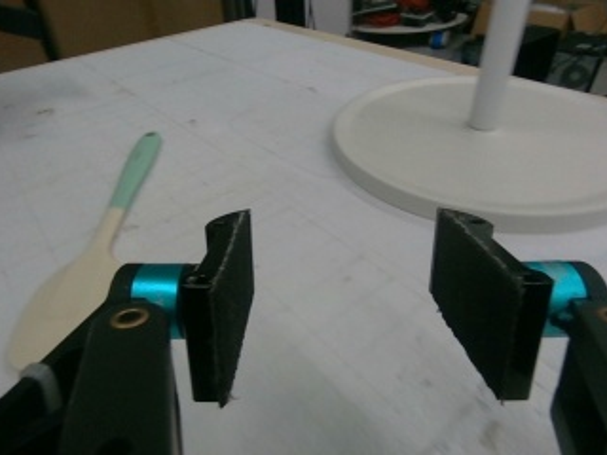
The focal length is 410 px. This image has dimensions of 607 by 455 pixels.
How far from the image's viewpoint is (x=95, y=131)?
0.345 metres

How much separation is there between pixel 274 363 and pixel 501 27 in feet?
0.755

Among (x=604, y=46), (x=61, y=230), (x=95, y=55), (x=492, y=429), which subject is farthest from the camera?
(x=604, y=46)

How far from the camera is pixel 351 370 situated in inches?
6.13

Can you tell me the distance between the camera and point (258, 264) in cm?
20.5

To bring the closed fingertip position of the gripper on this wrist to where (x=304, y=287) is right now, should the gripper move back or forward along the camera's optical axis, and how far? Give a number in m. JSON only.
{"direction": "forward", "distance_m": 0.079}

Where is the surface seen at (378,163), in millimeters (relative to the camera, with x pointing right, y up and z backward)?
(46, 39, -253)

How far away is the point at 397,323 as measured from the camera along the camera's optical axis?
0.564ft

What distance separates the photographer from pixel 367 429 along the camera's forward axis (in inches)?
5.42

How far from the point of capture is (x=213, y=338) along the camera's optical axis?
7.4 centimetres

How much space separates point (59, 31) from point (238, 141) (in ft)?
5.252

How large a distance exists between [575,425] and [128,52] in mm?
609

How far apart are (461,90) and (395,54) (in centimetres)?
16.6

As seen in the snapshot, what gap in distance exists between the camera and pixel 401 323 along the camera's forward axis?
6.77 inches

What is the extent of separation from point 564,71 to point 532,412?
168.3 centimetres

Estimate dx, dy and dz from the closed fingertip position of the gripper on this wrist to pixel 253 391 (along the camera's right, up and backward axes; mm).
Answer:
(-27, -54, -38)

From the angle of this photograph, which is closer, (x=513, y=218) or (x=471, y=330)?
(x=471, y=330)

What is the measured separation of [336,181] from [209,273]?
19.3cm

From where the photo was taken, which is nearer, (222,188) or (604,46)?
(222,188)

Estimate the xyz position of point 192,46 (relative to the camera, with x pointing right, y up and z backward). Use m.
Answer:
(-0.148, 0.242, -0.547)

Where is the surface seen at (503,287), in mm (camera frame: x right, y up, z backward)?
(36, -11, -74)

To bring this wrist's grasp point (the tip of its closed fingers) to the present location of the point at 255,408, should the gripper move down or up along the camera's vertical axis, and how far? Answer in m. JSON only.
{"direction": "down", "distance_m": 0.058}

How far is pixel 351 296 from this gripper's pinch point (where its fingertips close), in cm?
7.7

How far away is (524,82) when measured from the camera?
34.6 centimetres

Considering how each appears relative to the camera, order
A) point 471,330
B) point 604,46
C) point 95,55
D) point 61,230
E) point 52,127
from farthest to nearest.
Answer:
1. point 604,46
2. point 95,55
3. point 52,127
4. point 61,230
5. point 471,330

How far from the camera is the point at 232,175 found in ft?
0.900

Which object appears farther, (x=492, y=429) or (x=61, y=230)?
(x=61, y=230)
